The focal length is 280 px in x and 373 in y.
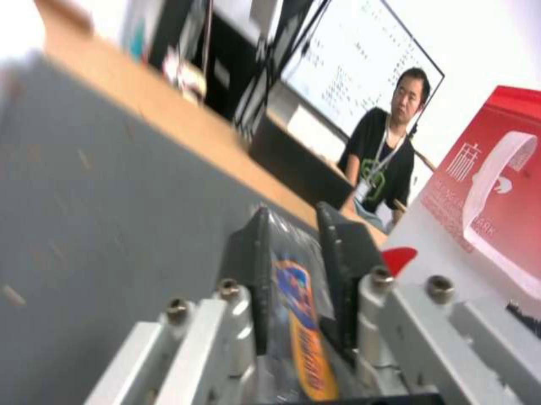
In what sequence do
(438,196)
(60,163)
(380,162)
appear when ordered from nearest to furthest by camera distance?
(60,163) → (438,196) → (380,162)

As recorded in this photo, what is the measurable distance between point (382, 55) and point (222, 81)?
1430mm

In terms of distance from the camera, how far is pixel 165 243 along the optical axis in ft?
0.827

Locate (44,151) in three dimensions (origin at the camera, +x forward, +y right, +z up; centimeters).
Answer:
(24.1, -19.8, 3.6)

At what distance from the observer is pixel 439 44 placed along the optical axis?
2435 mm

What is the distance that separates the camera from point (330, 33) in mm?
2315

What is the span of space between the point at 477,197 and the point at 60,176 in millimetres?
417

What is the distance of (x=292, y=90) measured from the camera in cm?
246.9

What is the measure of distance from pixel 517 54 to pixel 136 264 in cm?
348.5

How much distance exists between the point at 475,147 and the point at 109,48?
0.620 meters

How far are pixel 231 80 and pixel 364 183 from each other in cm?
128.2

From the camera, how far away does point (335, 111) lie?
8.516ft

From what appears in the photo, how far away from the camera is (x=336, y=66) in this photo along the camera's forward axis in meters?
2.431

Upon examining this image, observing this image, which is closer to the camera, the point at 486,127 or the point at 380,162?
the point at 486,127

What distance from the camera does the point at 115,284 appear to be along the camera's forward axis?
195 mm

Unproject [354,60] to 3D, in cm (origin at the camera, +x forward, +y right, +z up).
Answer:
(243.0, 74.7, 96.8)

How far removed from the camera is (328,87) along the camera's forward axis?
8.186ft

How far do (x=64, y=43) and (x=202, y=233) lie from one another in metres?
0.340

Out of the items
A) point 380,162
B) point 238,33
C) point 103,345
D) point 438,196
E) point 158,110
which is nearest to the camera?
point 103,345

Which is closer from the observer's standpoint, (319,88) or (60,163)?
(60,163)

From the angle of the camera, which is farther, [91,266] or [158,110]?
[158,110]

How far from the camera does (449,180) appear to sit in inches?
14.64

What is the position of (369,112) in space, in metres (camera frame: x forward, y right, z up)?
(1.884, 0.687, 0.483)
